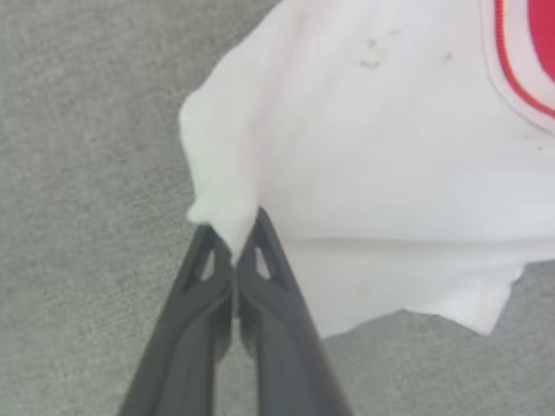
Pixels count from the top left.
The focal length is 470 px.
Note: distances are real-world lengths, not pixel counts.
[INFO] direct distance pixel (166, 88)–pixel (337, 71): 0.056 metres.
[INFO] camera-to-pixel (530, 56) distance: 0.151 metres.
[INFO] pixel (321, 107) to pixel (76, 178) dist: 0.085 metres.
[INFO] pixel (321, 107) depth estimate: 0.143 metres.
[INFO] point-to-point distance pixel (53, 146)–pixel (530, 56): 0.161 metres.
[INFO] lens-to-pixel (166, 88) distance: 0.152 metres.
